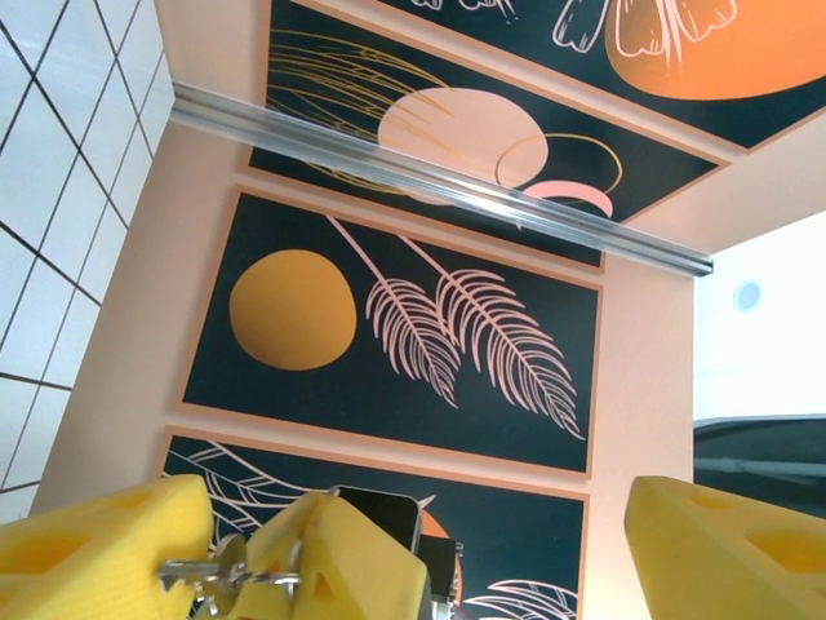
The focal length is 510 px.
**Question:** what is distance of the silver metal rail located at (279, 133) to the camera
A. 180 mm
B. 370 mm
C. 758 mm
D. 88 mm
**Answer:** C

